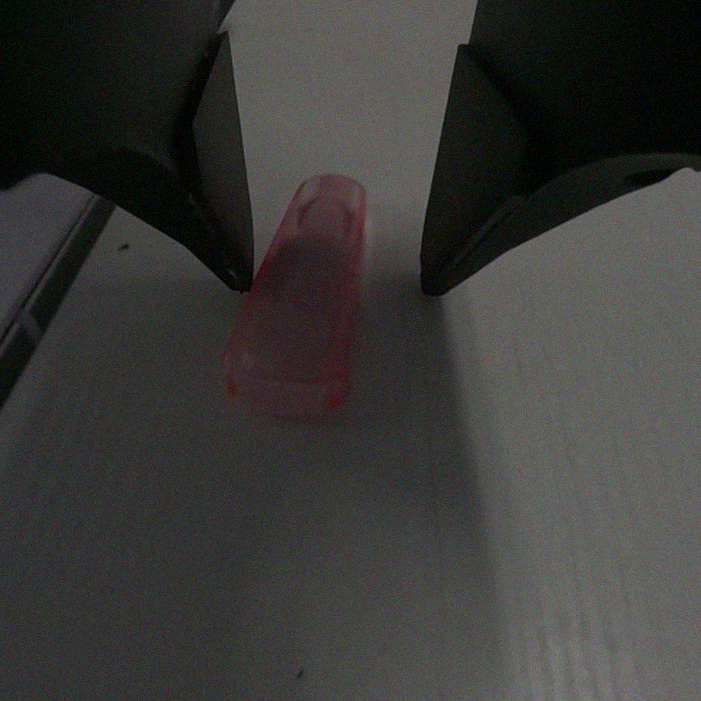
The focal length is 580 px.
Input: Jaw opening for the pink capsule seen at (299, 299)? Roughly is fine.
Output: Roughly 26 millimetres.
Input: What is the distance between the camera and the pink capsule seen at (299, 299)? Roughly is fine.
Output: Roughly 136 millimetres.
